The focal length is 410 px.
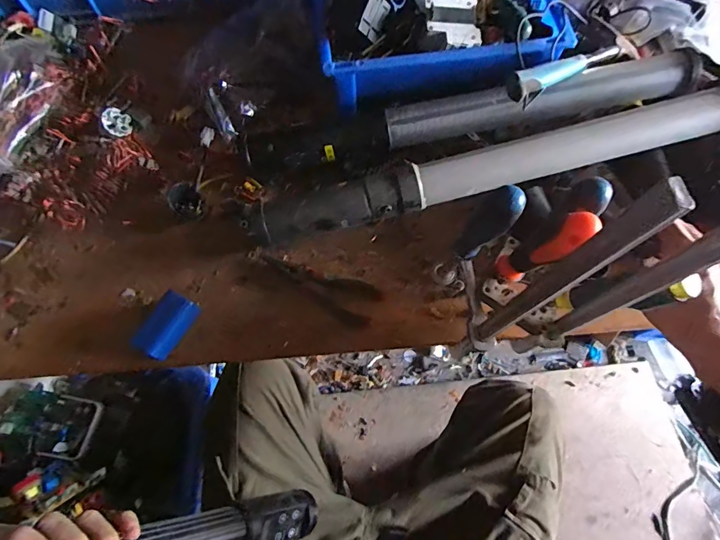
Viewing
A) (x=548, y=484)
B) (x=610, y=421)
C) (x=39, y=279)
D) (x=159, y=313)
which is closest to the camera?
(x=159, y=313)

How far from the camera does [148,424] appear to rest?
0.74m

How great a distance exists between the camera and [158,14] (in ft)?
2.06

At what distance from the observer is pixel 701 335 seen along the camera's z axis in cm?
35.9

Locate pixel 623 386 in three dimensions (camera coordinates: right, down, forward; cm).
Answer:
(74.1, 32.9, 114.6)

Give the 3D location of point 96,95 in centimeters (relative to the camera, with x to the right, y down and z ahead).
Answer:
(-37.7, -25.0, 58.2)

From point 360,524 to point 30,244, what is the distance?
554 mm

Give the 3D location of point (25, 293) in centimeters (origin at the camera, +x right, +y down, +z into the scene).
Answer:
(-39.4, 2.7, 48.0)

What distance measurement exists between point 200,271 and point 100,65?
0.34 meters

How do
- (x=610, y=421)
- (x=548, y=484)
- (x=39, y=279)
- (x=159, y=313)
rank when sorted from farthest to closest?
(x=610, y=421)
(x=548, y=484)
(x=39, y=279)
(x=159, y=313)

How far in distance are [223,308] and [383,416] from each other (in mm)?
740

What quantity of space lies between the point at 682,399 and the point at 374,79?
0.49 metres

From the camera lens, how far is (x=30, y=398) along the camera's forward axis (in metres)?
0.69

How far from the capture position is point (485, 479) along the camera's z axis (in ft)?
1.86

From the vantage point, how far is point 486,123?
499mm

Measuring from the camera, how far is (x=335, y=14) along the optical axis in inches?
21.01

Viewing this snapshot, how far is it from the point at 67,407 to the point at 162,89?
0.54 metres

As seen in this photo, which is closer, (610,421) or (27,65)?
(27,65)

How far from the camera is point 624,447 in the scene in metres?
1.07

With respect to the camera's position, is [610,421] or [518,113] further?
[610,421]

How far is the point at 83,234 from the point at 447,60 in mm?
494

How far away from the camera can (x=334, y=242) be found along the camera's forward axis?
0.51 meters

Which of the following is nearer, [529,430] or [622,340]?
[529,430]
